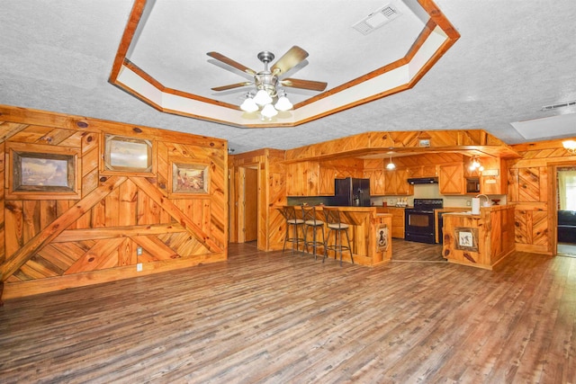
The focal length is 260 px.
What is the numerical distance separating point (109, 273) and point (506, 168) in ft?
29.2

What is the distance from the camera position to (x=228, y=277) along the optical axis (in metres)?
4.36

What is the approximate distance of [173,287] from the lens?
3877mm

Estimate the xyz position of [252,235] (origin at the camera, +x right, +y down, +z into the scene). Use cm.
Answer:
(-108, 132, 795)

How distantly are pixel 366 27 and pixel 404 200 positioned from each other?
7171 mm

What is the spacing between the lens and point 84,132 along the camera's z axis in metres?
4.00

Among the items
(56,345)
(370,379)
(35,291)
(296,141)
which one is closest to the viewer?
(370,379)

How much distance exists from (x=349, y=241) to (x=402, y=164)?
4143mm

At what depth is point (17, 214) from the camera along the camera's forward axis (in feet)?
11.7

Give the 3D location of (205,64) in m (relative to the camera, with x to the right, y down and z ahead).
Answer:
(-0.90, -1.39, 2.83)

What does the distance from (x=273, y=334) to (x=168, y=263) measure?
2.99 meters

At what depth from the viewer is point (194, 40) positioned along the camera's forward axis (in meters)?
2.42

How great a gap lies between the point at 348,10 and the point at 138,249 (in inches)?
180

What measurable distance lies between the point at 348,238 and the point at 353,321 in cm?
258

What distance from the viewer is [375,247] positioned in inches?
197

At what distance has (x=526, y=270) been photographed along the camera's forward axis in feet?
15.5

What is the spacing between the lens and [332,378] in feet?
6.39

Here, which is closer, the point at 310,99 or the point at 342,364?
the point at 342,364

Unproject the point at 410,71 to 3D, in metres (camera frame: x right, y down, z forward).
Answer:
(1.31, -1.28, 2.77)

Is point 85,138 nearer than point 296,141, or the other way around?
point 85,138

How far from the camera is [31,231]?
365 cm

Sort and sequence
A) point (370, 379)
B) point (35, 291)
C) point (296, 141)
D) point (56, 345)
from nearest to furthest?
1. point (370, 379)
2. point (56, 345)
3. point (35, 291)
4. point (296, 141)

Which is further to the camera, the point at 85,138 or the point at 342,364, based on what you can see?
the point at 85,138
